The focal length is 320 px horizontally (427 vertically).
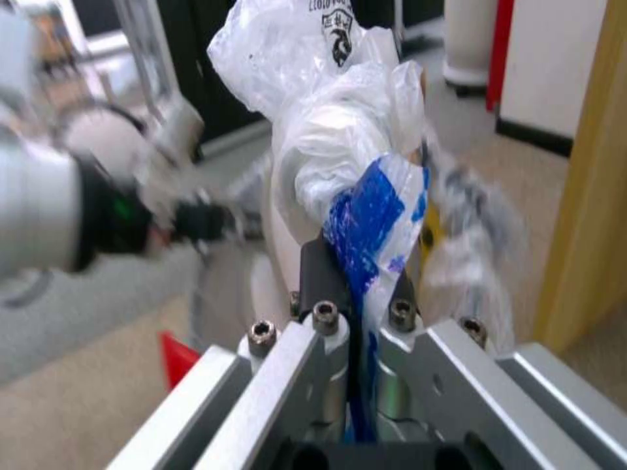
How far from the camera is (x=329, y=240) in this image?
12.5cm

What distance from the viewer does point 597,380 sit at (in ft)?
1.558

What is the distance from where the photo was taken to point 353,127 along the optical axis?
133mm

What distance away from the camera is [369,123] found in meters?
0.135

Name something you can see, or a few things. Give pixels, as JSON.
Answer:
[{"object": "blue-and-white plastic wrapper", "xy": [369, 219]}]

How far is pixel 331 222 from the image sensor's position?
0.409 ft

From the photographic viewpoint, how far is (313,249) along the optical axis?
126mm

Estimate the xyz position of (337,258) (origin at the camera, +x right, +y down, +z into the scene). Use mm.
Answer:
(8, 6, 119)

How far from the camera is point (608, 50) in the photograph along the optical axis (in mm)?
339

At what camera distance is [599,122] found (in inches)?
14.35
